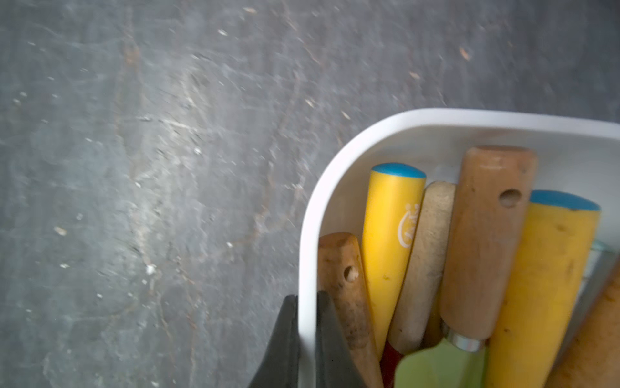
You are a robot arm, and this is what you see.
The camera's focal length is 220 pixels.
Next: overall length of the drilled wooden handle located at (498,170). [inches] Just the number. 3.3
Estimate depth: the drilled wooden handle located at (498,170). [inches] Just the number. 3.6
